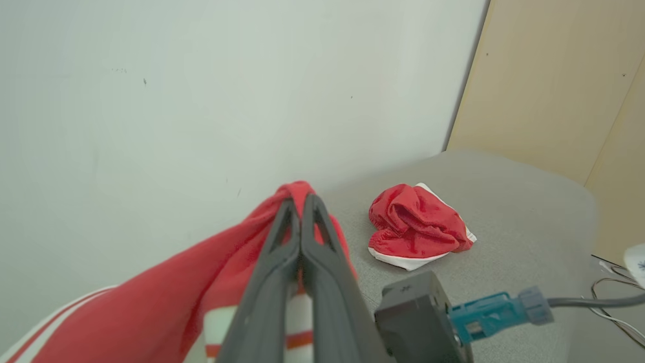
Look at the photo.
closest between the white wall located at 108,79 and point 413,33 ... The white wall located at 108,79
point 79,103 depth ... 0.42 m
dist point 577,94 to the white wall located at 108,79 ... 1.42 m
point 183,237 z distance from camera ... 0.64 m
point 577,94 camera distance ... 1.16 m
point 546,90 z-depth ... 1.23 m
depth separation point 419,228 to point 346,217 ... 0.10 m
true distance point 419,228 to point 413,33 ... 0.77 m
